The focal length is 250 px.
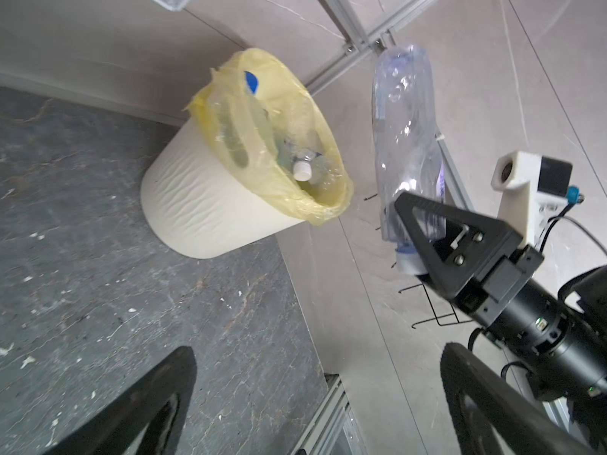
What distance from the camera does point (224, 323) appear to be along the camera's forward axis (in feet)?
1.74

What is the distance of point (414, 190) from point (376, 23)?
531 millimetres

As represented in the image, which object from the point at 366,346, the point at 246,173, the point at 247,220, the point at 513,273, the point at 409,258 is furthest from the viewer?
the point at 366,346

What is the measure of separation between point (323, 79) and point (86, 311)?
0.65m

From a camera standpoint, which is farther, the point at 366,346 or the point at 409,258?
the point at 366,346

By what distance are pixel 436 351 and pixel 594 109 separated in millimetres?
550

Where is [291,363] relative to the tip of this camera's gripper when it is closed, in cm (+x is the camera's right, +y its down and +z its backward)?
(-3.3, 26.0, -53.9)

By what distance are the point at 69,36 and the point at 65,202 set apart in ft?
0.74

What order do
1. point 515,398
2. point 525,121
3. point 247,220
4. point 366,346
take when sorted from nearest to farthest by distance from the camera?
1. point 515,398
2. point 247,220
3. point 525,121
4. point 366,346

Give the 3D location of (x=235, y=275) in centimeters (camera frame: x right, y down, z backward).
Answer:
(-15.0, 9.8, -58.9)

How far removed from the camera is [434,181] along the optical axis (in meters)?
0.21

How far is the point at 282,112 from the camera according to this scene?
518 millimetres

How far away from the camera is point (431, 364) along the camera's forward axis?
616mm

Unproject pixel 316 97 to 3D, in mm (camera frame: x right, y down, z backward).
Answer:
(40, -339, -693)

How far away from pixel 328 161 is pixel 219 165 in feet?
0.70

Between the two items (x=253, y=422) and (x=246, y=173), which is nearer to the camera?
(x=246, y=173)

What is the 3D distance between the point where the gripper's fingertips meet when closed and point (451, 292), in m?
0.14

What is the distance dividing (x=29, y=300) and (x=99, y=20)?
1.193 ft

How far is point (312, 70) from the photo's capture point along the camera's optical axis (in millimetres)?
637

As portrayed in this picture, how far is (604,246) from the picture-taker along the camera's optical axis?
0.42 meters

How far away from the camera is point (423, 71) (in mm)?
207

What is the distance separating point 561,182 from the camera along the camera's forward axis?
0.633ft

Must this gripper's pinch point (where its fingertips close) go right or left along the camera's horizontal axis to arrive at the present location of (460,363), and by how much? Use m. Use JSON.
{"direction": "right", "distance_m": 0.045}

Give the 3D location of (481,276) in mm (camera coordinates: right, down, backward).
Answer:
(131, 34, -179)

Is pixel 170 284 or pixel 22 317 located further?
pixel 170 284

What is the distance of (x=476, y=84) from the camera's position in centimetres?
49.6

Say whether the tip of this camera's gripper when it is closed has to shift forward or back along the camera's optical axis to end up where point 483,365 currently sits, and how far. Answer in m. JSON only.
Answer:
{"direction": "back", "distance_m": 0.017}
